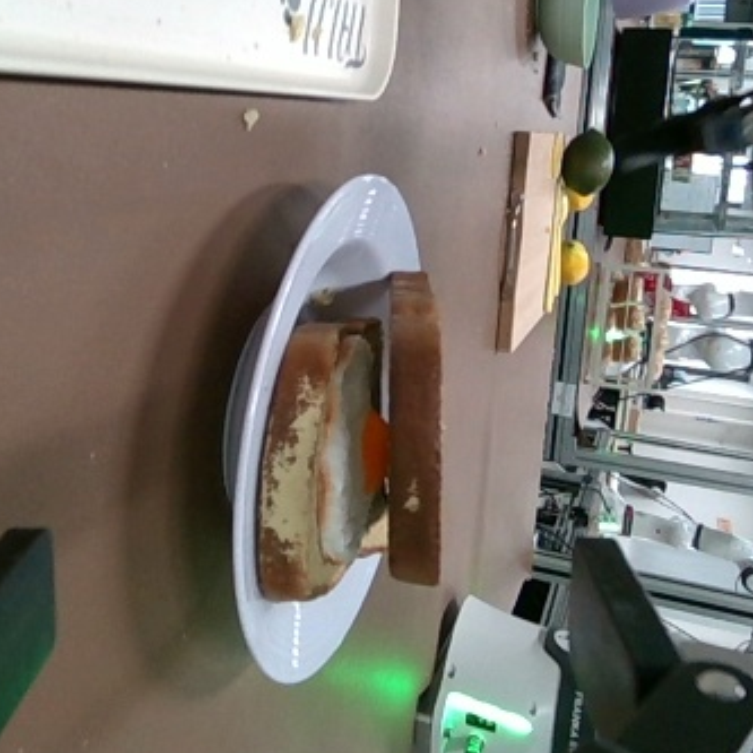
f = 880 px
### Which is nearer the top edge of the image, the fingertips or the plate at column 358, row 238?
the plate at column 358, row 238

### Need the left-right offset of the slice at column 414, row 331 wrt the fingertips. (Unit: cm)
2.7cm to the right

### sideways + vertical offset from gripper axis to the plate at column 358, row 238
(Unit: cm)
0.5cm to the right, then 4.7cm up

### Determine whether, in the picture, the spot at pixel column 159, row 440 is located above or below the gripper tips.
above

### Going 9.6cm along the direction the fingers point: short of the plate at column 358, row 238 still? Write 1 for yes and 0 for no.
1

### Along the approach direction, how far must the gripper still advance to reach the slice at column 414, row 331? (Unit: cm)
16.0cm

